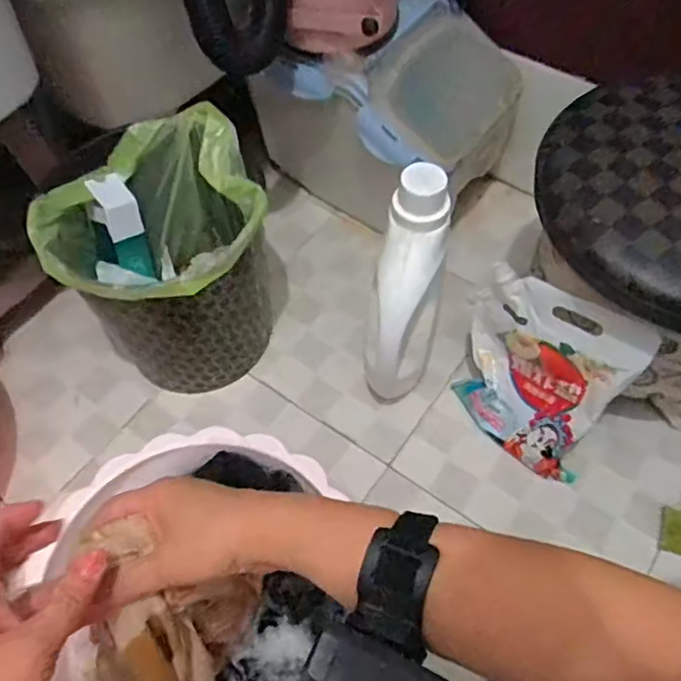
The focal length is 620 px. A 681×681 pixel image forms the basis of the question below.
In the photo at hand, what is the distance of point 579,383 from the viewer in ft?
2.181

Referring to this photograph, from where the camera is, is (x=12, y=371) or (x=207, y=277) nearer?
(x=207, y=277)

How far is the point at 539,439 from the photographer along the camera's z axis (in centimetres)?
71.7

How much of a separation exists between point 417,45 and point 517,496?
1.919 feet

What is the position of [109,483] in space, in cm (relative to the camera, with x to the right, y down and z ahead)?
(-22.7, 14.1, 61.0)

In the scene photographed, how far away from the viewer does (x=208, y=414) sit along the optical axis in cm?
78.6

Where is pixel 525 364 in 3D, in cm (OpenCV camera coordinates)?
(21.3, 2.8, 71.5)

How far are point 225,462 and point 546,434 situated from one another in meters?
0.361

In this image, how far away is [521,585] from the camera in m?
0.306

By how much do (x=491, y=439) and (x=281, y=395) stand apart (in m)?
0.270

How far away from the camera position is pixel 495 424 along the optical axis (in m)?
0.754

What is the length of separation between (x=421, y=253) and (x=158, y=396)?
401 mm

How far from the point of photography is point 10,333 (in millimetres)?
859

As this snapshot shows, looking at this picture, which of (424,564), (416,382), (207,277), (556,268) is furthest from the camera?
(416,382)

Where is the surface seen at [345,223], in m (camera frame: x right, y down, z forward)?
(0.008, -0.175, 0.931)

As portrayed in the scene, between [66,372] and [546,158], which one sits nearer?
[546,158]

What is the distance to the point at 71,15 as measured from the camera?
675mm

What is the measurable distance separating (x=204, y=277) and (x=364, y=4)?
0.347m

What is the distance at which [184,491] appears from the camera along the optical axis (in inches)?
15.15

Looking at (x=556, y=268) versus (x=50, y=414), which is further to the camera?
(x=50, y=414)

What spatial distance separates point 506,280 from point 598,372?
0.440 feet

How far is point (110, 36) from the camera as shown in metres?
0.706

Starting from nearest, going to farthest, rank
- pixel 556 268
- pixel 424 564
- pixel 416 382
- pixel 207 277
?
pixel 424 564, pixel 207 277, pixel 556 268, pixel 416 382
